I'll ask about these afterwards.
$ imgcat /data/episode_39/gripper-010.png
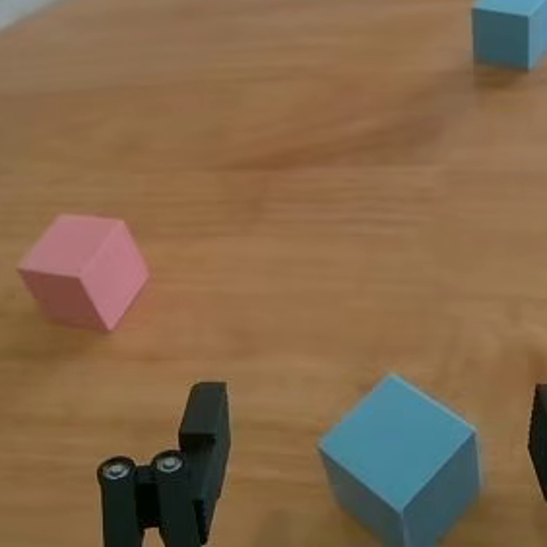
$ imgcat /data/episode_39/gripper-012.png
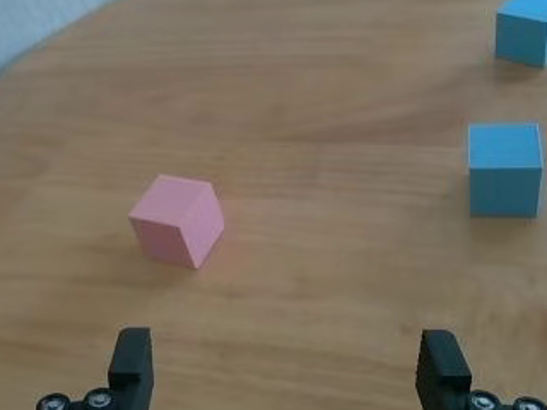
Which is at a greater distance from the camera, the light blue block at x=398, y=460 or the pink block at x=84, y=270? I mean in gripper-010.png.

The pink block

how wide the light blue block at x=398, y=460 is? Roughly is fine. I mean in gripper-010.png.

Roughly 4 cm

